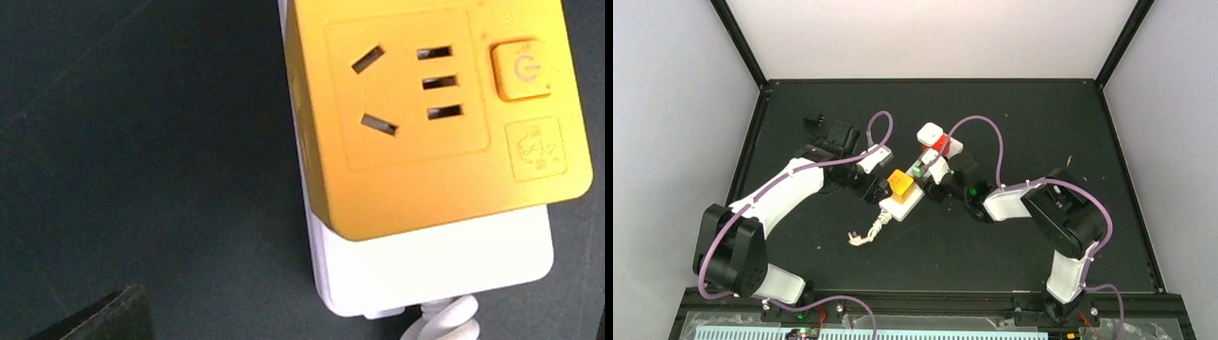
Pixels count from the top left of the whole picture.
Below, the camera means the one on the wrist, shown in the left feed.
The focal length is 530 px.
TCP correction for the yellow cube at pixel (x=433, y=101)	12 mm to the right; 30 mm up
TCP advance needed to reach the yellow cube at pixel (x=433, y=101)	34 mm
